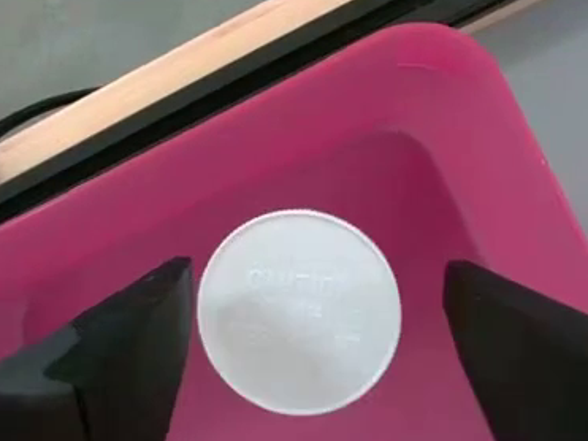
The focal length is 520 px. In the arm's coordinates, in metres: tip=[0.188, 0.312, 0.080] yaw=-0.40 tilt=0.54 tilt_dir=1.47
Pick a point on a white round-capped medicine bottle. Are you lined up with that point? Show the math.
White round-capped medicine bottle: at (301, 314)
Going straight down, the gripper lands at: (323, 280)
Error right in the image ≈ -0.005 m
Error up in the image ≈ -0.007 m
Image right, in the arm's axes = (cos(yaw), sin(yaw)) = (cos(-0.40), sin(-0.40)) = (0.921, -0.389)
Image up, in the arm's axes = (-sin(yaw), cos(yaw)) = (0.389, 0.921)
Move = error right * image right + error up * image up = -0.005 * (0.921, -0.389) + (-0.007) * (0.389, 0.921) = (-0.007, -0.005) m
Target = tip + move = (0.188, 0.312) + (-0.007, -0.005) = (0.181, 0.307) m
Length of the move = sqrt((-0.007)^2 + (-0.005)^2) = 0.009 m
Lined up (within 0.02 m)? 0.009 < 0.02, so yes
